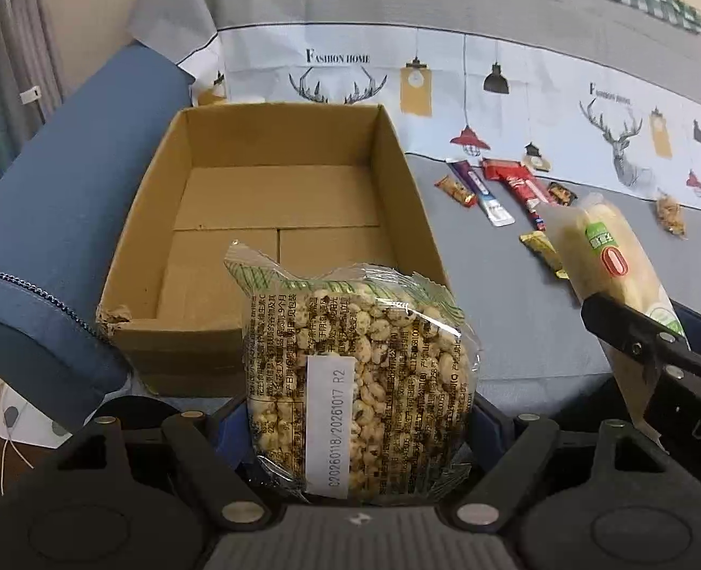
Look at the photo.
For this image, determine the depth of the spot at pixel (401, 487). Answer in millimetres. 121 mm.
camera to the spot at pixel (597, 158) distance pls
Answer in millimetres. 694 mm.
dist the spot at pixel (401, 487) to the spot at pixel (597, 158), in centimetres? 83.1 cm.
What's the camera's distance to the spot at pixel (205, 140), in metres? 0.513 m.
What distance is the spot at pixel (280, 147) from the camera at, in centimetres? 54.2 cm.
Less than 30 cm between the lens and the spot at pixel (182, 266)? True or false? False.
